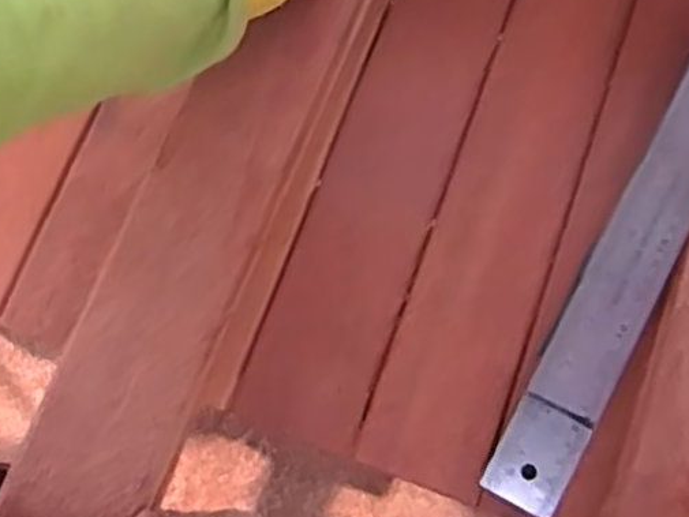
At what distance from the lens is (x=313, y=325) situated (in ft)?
1.53

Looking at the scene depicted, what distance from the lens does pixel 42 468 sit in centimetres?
41.4

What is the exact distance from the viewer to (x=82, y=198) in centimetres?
48.6

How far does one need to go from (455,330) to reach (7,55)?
261 mm

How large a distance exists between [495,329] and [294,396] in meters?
0.11

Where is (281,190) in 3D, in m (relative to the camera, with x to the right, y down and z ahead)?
(-0.033, -0.036, 0.457)

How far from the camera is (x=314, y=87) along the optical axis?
46.2cm

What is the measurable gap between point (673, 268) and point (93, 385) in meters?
0.29

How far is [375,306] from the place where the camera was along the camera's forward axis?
1.546ft

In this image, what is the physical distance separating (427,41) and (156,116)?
0.16 meters

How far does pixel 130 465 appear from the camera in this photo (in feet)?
1.36

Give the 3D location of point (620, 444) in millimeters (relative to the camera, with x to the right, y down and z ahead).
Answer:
(133, 89, 438)

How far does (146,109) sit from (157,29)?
0.13m

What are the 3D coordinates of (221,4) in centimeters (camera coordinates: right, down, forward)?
(-5.7, -11.8, 40.6)

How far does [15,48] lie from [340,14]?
0.20 m

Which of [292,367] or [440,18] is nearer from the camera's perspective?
[292,367]

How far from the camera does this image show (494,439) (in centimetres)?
44.9

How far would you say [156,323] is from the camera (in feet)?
1.42

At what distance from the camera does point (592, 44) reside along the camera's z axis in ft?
1.68
